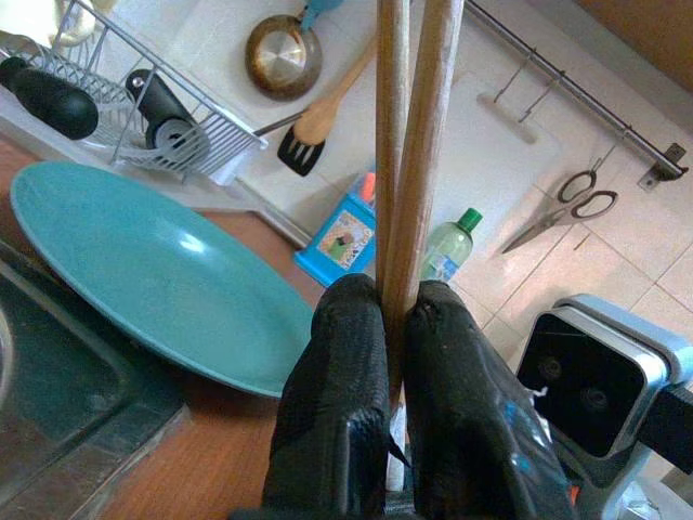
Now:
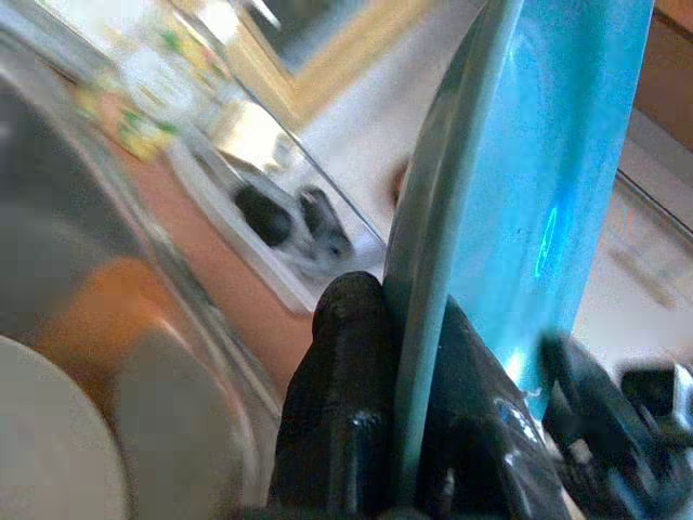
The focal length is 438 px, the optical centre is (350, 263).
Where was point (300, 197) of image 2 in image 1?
[127, 83]
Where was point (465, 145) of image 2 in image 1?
moved
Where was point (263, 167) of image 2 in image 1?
[47, 41]
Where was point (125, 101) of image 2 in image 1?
out of view
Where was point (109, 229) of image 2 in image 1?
out of view
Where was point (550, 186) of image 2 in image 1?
out of view
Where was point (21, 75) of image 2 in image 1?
out of view
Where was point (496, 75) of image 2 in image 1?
out of view
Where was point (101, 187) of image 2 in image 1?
out of view
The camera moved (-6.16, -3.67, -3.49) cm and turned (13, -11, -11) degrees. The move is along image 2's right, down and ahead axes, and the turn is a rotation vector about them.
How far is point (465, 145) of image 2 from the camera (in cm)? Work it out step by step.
Same point in image 1: it moved, so can't triangulate
Depth by eye ≈ 6.0 cm
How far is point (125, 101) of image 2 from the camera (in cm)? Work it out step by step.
Same point in image 1: out of view, so can't triangulate
Depth by eye ≈ 36.7 cm
